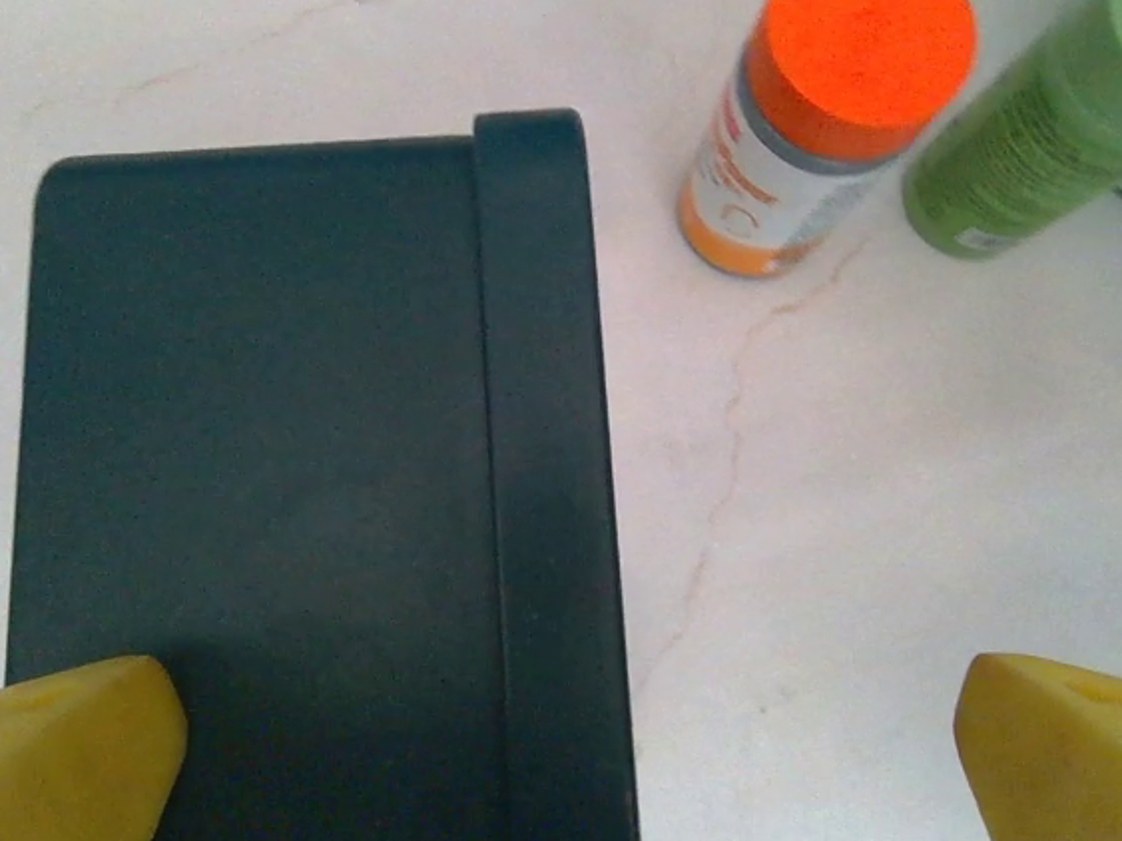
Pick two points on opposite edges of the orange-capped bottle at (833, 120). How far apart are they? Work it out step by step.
True size ≈ 4.6 cm
Endpoints: (747, 43), (883, 166)
Size in pixels = √((883 - 747)² + (166 - 43)²) = 183 px
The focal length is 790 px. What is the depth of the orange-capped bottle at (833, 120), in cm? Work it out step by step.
Depth = focal length · true size / size in pixels = 790 · 4.6 / 183 = 19.9 cm
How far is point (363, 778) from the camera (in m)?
0.088
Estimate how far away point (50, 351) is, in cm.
9.8
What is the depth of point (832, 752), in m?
0.259
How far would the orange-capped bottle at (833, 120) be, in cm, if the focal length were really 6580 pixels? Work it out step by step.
Depth = focal length · true size / size in pixels = 6580 · 4.6 / 183 = 165.4 cm
